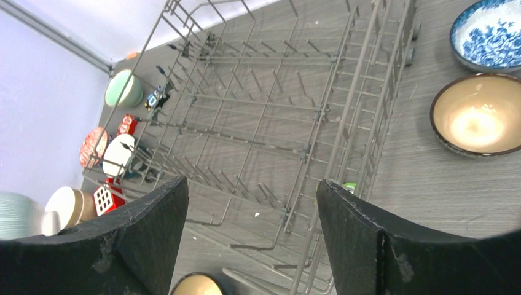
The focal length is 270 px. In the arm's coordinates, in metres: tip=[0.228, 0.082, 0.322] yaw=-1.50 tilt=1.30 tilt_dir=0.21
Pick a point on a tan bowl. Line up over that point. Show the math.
Tan bowl: pixel (476, 104)
Going straight down, the gripper lands at: (349, 232)
Offset right in the image: about 0.195 m
Offset up in the image: about 0.157 m
Image right, in the arm's axes = (cos(yaw), sin(yaw)) = (cos(-1.50), sin(-1.50)) = (0.071, -0.997)
Image up, in the arm's axes = (-sin(yaw), cos(yaw)) = (0.997, 0.071)
Move = offset right * image right + offset up * image up = 0.195 * (0.071, -0.997) + 0.157 * (0.997, 0.071) = (0.170, -0.183) m
Goal = tip + move = (0.228, 0.082) + (0.170, -0.183) = (0.398, -0.101) m
Length of the move = sqrt(0.170^2 + (-0.183)^2) = 0.250 m
Lined up before the move (within 0.02 m)? 0.250 >= 0.02, so no
